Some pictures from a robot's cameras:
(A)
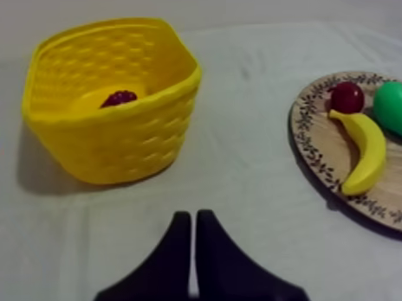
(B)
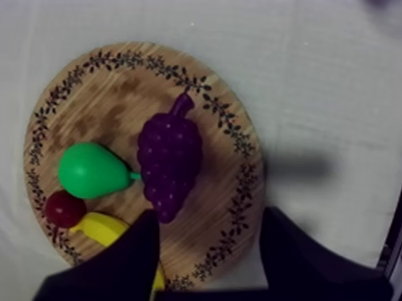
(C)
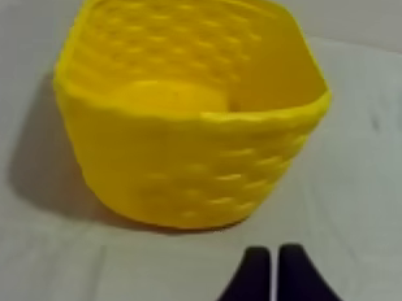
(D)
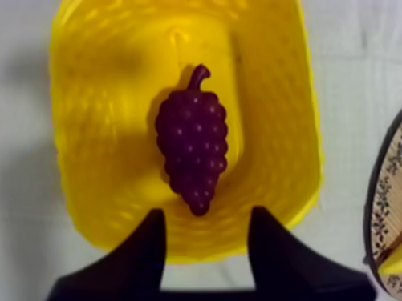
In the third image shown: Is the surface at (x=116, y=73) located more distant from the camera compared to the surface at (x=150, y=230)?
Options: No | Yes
Yes

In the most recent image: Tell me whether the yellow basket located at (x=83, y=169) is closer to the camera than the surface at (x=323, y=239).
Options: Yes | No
Yes

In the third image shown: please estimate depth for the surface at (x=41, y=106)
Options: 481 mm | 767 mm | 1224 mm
481 mm

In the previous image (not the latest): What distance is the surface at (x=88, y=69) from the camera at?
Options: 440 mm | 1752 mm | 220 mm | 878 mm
440 mm

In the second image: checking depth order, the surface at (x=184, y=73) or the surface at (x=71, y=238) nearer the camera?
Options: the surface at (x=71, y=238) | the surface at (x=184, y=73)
the surface at (x=184, y=73)

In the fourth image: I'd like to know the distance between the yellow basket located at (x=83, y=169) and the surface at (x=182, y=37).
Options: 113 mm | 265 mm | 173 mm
173 mm

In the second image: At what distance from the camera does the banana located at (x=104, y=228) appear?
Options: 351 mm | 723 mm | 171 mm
351 mm

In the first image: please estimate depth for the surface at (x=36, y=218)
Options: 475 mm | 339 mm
339 mm

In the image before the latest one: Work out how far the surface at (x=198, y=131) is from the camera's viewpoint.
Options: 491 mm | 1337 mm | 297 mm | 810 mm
297 mm

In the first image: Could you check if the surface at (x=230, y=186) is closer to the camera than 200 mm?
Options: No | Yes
No

